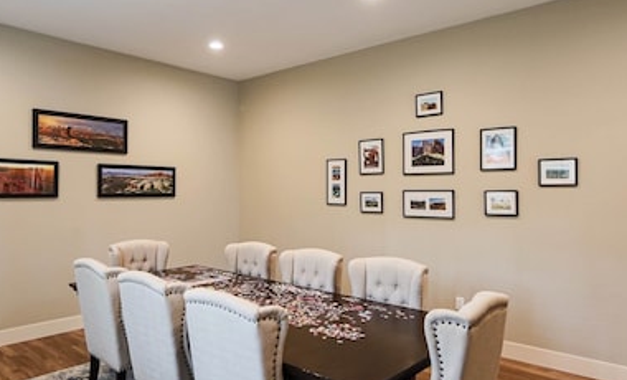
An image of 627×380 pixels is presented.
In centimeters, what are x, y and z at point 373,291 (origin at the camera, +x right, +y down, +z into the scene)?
(37, 66, 290)

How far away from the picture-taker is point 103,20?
3983mm

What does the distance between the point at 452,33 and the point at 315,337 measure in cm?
331

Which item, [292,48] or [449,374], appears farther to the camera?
[292,48]

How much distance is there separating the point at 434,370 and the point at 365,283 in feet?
4.09

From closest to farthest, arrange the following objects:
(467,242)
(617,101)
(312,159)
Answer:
(617,101) < (467,242) < (312,159)

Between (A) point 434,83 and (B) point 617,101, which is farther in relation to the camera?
(A) point 434,83

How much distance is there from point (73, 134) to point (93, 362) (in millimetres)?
2585

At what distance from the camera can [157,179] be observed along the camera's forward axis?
5.21m

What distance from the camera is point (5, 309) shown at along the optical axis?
3.93m

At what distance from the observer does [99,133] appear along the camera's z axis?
4.68 m

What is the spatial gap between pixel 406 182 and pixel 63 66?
3.62 metres

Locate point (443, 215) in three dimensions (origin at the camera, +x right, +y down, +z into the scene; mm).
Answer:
(1190, 252, 4322)

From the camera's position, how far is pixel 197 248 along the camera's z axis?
5.60m

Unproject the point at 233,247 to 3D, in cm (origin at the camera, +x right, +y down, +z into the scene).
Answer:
(-72, 51, 389)

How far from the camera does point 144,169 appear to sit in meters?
5.08

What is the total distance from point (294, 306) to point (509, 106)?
2620 mm

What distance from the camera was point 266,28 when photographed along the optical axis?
4278 millimetres

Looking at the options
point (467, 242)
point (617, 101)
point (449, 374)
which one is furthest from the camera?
point (467, 242)

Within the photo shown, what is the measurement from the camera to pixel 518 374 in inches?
141

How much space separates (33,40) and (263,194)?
9.83 ft

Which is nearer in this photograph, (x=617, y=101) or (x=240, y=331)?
(x=240, y=331)

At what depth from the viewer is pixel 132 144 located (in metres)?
4.99
